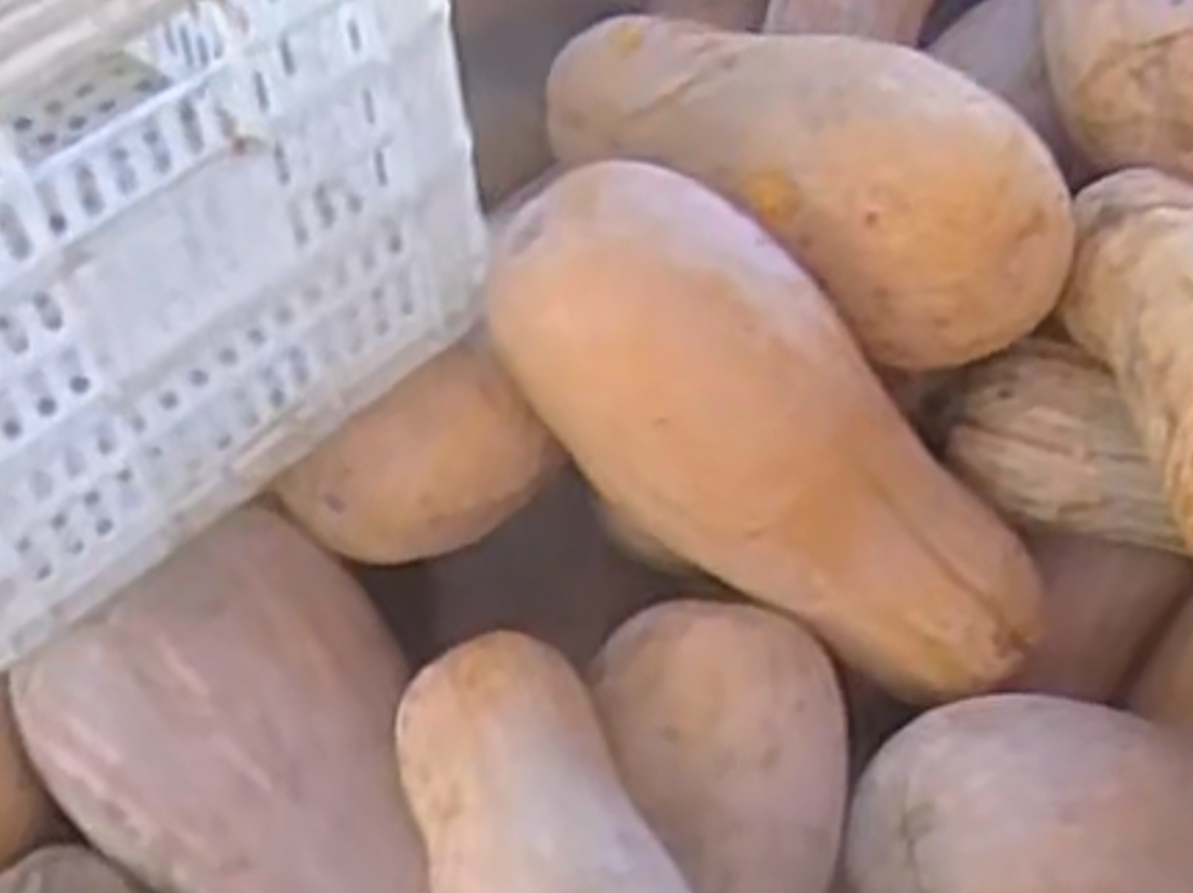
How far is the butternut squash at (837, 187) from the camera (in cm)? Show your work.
Opposite edges: (602, 21), (1055, 306)
Actual size ≈ 29.5 cm
Size in the image = √((1055 − 602)² + (306 − 21)²) = 535 px
Focal length ≈ 1800 px
Distance from the camera = focal length × actual size ÷ size in the image = 1800 × 29.5 ÷ 535 = 99.3 cm
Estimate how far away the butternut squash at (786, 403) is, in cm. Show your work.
Opposite edges: (558, 175), (968, 696)
Actual size ≈ 33.4 cm
Size in the image = √((968 − 558)² + (696 − 175)²) = 663 px
Distance from the camera = focal length × actual size ÷ size in the image = 1800 × 33.4 ÷ 663 = 90.7 cm
